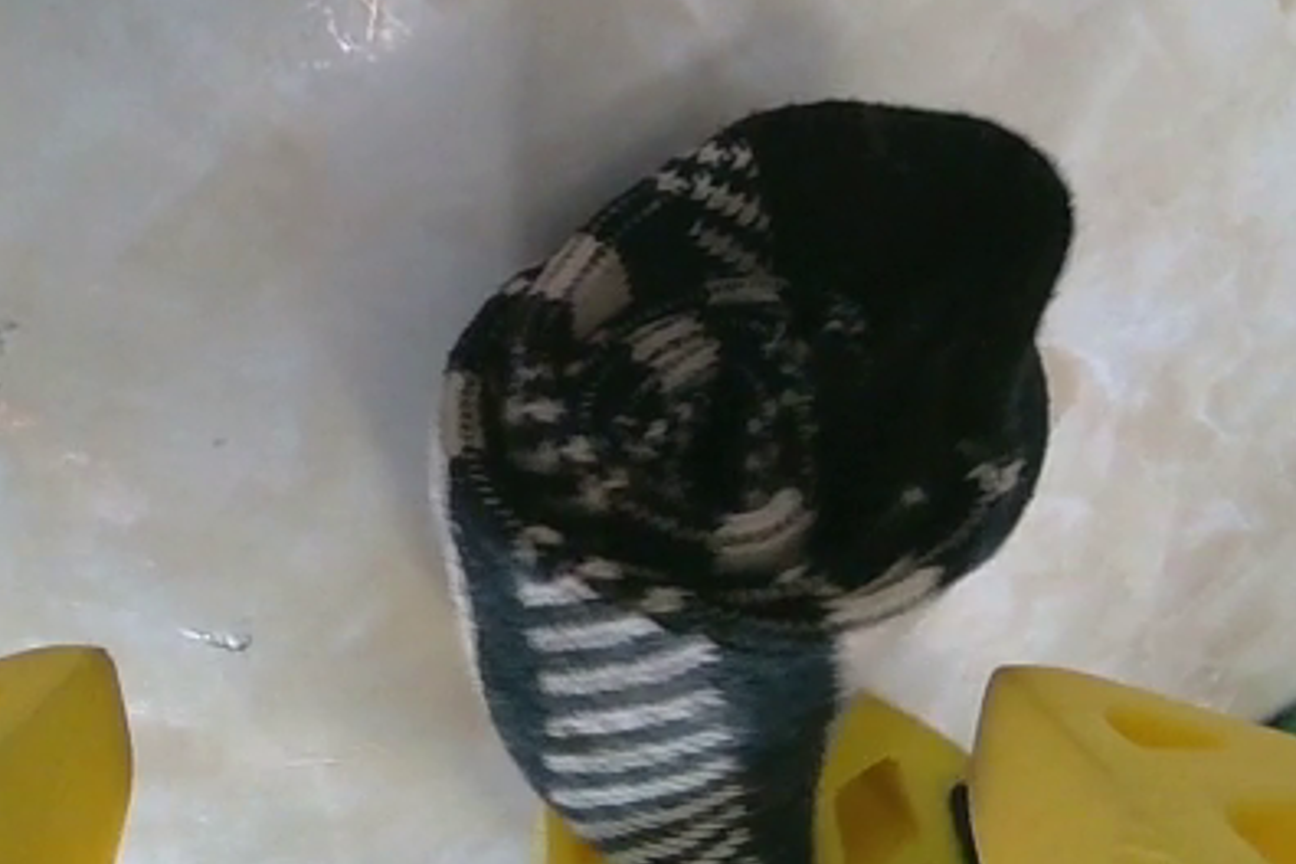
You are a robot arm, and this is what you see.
How far does the black white-striped cloth sock @ (x=793, y=387) extend at its longest? Answer: 8.5 cm, roughly.
How wide is the black white-striped cloth sock @ (x=793, y=387) where the fingers would close on it? Answer: My estimate is 5.1 cm.
